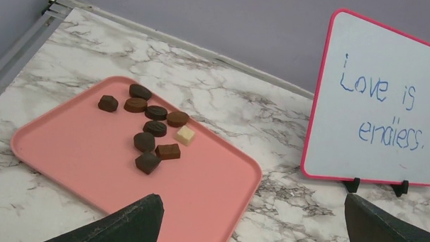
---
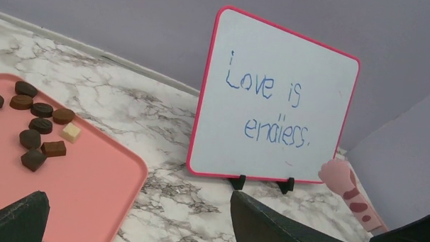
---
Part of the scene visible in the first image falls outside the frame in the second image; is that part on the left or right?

left

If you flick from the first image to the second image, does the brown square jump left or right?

left

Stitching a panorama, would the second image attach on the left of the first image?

no

